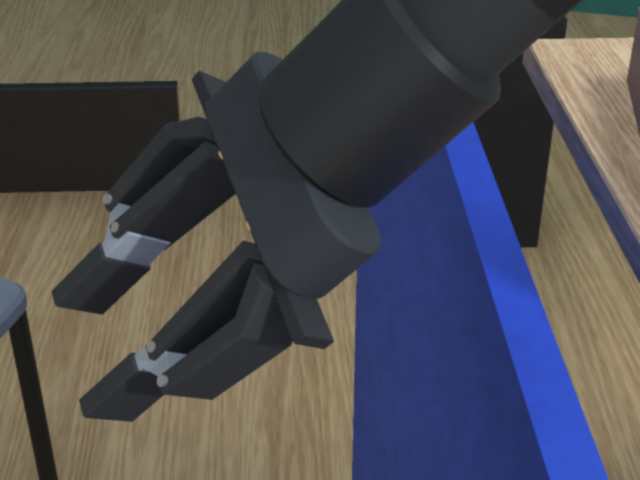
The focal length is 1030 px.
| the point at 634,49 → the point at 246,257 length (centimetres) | 73 |
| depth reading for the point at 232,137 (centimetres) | 38 |
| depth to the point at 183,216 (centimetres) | 42 |
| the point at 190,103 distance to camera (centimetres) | 299 |
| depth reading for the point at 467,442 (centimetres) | 51 |
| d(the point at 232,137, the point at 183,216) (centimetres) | 6 |
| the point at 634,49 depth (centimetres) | 99 |
